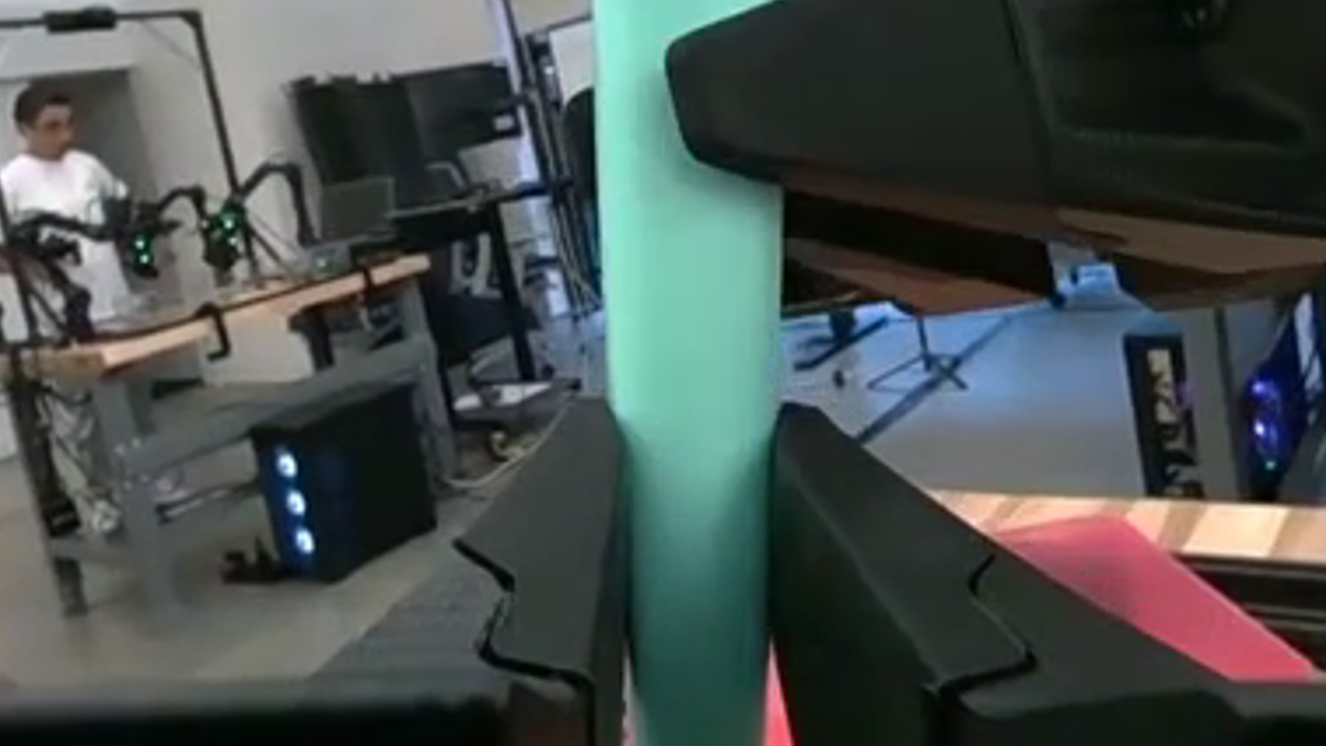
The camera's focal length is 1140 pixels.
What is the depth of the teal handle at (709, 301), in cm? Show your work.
Actual size ≈ 1.5 cm
Endpoints: (607, 301), (778, 301)
Size in pixels = 778 - 607 = 171 px
Distance from the camera = focal length · actual size / size in pixels = 1140 · 1.5 / 171 = 10.0 cm
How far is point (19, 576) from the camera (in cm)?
397.7
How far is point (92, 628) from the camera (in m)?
3.354
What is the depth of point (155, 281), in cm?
358.5
